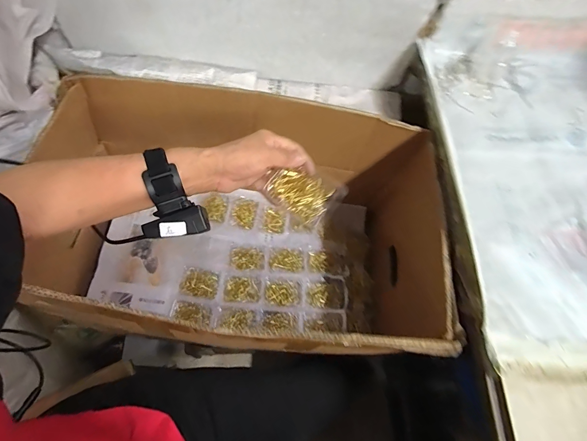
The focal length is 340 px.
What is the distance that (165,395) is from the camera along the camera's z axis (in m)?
0.475

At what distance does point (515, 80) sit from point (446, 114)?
0.145 meters

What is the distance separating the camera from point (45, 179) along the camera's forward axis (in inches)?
11.46

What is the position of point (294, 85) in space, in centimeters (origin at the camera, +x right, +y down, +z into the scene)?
(0.0, -25.7, 64.3)

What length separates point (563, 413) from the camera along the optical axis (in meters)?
0.367

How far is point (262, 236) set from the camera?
74.4 cm

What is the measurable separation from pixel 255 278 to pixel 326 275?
0.488ft

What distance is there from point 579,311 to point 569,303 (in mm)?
13

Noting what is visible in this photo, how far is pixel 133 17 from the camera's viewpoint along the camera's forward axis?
0.523 m

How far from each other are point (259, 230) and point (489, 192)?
443mm

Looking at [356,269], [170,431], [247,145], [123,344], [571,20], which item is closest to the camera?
[247,145]

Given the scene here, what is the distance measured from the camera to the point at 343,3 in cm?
51.6

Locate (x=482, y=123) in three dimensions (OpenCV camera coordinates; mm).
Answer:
(284, -148, 529)

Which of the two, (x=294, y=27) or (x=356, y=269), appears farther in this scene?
(x=356, y=269)

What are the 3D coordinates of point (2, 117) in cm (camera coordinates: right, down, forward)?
(-36.7, -13.0, 40.2)

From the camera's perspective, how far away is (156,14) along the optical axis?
52.1 cm

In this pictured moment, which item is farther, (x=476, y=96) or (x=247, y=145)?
(x=476, y=96)

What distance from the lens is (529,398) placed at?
37.3 cm

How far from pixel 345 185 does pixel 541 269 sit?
39.3cm

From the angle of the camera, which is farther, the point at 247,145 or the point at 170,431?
the point at 170,431

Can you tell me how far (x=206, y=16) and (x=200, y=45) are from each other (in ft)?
0.184

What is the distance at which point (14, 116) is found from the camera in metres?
0.411

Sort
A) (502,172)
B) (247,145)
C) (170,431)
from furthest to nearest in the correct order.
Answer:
(502,172), (170,431), (247,145)
